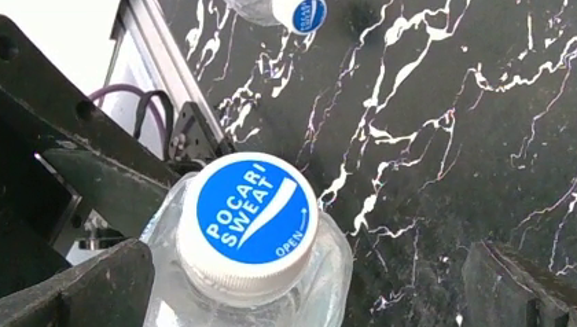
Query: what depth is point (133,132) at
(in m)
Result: 0.690 meters.
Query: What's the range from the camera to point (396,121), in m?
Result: 0.371 meters.
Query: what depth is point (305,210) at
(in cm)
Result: 13.3 centimeters.
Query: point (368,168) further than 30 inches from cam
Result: No.
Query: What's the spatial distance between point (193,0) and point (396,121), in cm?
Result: 31.8 centimeters.
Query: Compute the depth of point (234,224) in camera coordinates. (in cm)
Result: 12.8 centimeters.
